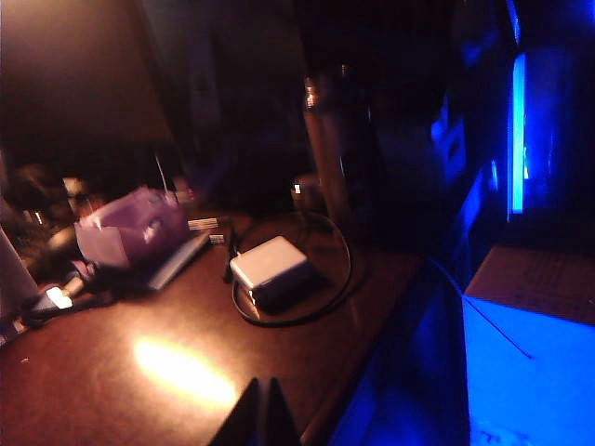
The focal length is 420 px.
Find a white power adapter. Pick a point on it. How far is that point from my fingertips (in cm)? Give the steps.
Where the fingertips would meet: pixel (263, 386), depth ~ 9.6 cm
White power adapter: pixel (273, 267), depth ~ 50.2 cm
Forward = object depth - fingertip depth = 50.2 - 9.6 = 40.6 cm
Right of the fingertips ~ -2.6 cm
Down from the fingertips ~ 1.7 cm
Distance = sqrt(forward**2 + right**2 + down**2) = sqrt(40.6**2 + (-2.6)**2 + 1.7**2) = 40.7 cm
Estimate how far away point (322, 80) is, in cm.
49.7
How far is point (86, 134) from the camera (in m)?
0.885
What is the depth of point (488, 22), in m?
0.624
